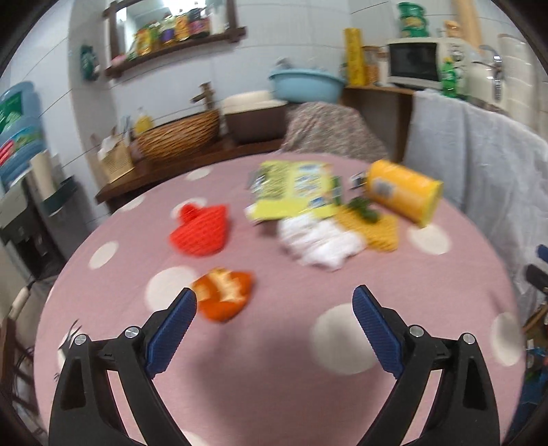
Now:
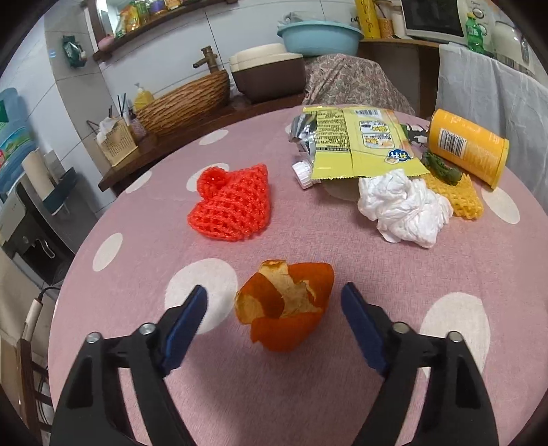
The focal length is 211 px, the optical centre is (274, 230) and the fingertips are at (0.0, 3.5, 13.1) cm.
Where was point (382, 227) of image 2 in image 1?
[295, 254]
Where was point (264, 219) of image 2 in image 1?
[221, 243]
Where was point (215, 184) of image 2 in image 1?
[191, 215]
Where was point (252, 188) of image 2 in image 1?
[216, 220]
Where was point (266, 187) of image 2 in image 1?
[226, 221]
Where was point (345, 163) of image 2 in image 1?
[277, 207]
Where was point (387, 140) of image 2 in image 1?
[316, 190]
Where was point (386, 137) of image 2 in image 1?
[316, 187]
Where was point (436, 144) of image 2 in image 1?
[371, 190]
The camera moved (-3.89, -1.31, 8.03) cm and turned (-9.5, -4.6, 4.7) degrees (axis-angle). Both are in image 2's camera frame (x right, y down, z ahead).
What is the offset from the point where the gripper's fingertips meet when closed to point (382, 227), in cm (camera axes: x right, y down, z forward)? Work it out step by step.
Same point in image 1: (295, 254)
Lens distortion: too large to triangulate
Depth ≈ 14.4 cm
Right of the camera ≈ 8.1 cm
Down from the camera ≈ -0.2 cm
Offset = (right, down, depth) - fingertips = (8.1, -0.2, 14.4) - (0.0, 3.5, 13.1) = (8.1, -3.7, 1.3) cm
Between the fingers? no
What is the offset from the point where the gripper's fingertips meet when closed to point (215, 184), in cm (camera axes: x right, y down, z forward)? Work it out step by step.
Same point in image 1: (191, 215)
Lens distortion: too large to triangulate
Depth ≈ 18.0 cm
Right of the camera ≈ -5.3 cm
Down from the camera ≈ -4.1 cm
Offset = (right, down, depth) - fingertips = (-5.3, -4.1, 18.0) - (0.0, 3.5, 13.1) = (-5.3, -7.6, 4.9) cm
Between the fingers? no
